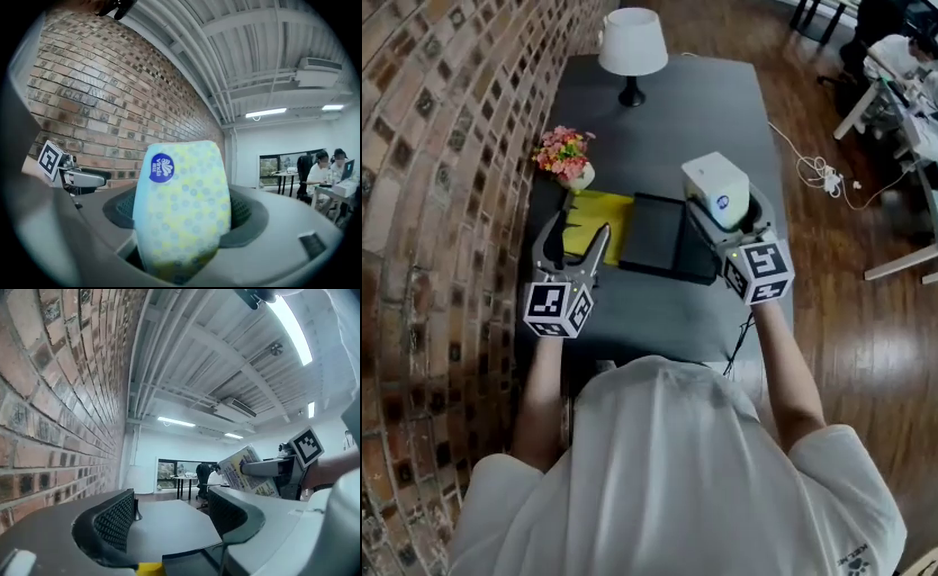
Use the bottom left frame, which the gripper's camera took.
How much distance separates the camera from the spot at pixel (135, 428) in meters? approx. 3.49 m
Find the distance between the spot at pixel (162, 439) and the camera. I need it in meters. approx. 3.94 m
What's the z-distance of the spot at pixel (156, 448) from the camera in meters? approx. 3.80 m
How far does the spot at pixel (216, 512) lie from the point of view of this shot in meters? approx. 0.09 m
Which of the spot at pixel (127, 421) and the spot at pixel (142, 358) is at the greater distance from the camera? the spot at pixel (127, 421)
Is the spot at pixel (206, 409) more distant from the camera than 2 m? yes
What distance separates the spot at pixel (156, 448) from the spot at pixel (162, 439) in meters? approx. 0.42 m
